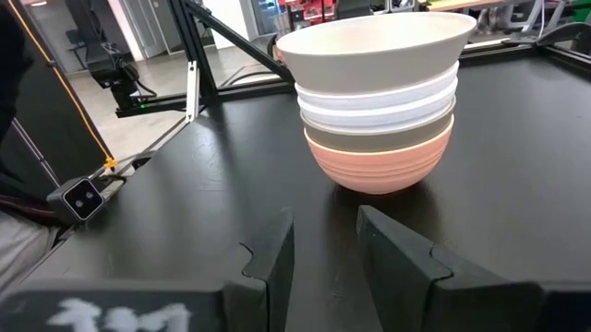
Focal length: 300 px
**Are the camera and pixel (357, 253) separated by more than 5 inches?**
yes

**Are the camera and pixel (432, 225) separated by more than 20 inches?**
no

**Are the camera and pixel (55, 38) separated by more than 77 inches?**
yes

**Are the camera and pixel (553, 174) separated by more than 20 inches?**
no

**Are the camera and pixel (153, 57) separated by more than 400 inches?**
no

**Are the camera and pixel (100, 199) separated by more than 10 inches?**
yes

